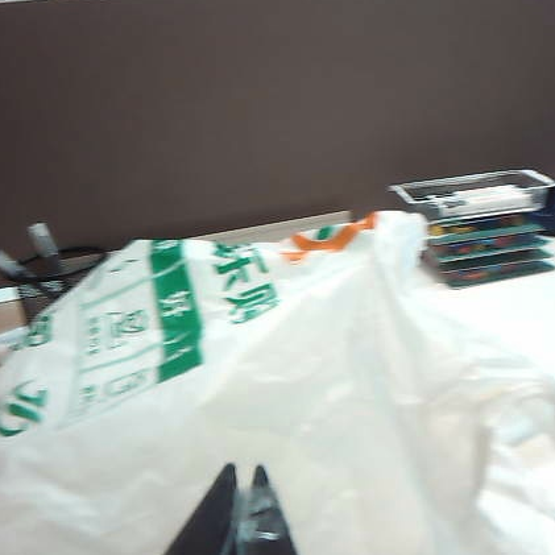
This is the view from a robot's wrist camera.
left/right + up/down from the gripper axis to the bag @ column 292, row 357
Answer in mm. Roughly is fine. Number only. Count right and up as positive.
+4, -90
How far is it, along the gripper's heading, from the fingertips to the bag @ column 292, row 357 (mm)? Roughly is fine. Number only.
141
